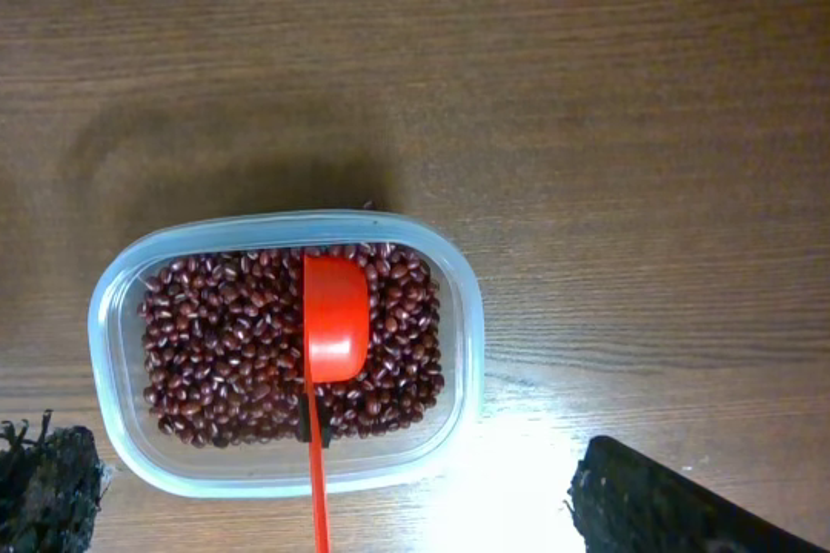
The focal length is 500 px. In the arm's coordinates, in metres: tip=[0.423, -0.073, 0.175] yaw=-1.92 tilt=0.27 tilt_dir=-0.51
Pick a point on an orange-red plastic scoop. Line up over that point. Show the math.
Orange-red plastic scoop: pixel (337, 292)
Where the gripper would land: (333, 317)
Gap right in the image: about 0.001 m
Gap up in the image: about 0.009 m
Image right, in the arm's axes = (cos(yaw), sin(yaw)) = (cos(-1.92), sin(-1.92)) = (-0.342, -0.940)
Image up, in the arm's axes = (-sin(yaw), cos(yaw)) = (0.940, -0.342)
Move = gap right * image right + gap up * image up = 0.001 * (-0.342, -0.940) + 0.009 * (0.940, -0.342) = (0.008, -0.004) m
Target = tip + move = (0.423, -0.073) + (0.008, -0.004) = (0.431, -0.077) m
Length of the move = sqrt(0.008^2 + (-0.004)^2) = 0.009 m
Lined up before the move (within 0.02 m)? 0.009 < 0.02, so yes
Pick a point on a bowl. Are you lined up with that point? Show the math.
Bowl: pixel (262, 469)
Where the gripper would land: (333, 317)
Gap right in the image: about -0.032 m
Gap up in the image: about -0.071 m
Image right, in the arm's axes = (cos(yaw), sin(yaw)) = (cos(-1.92), sin(-1.92)) = (-0.342, -0.940)
Image up, in the arm's axes = (-sin(yaw), cos(yaw)) = (0.940, -0.342)
Move = gap right * image right + gap up * image up = -0.032 * (-0.342, -0.940) + (-0.071) * (0.940, -0.342) = (-0.056, 0.054) m
Target = tip + move = (0.423, -0.073) + (-0.056, 0.054) = (0.367, -0.019) m
Length of the move = sqrt((-0.056)^2 + 0.054^2) = 0.078 m
Lined up (within 0.02 m)? 0.078 >= 0.02, so no
